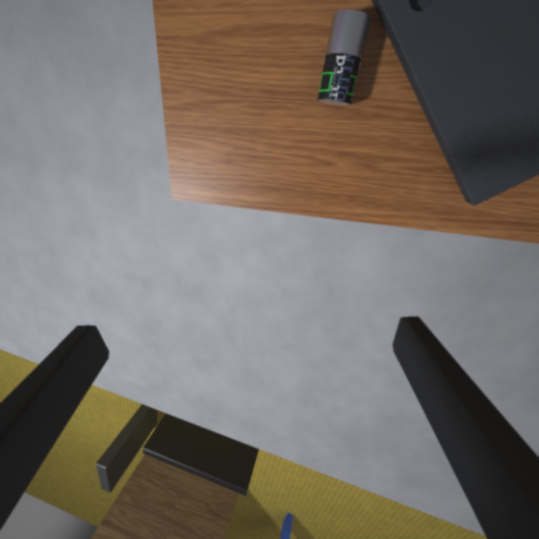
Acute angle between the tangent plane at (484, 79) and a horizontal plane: 0°
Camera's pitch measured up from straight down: 29°
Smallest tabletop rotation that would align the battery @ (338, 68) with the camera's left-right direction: 82°
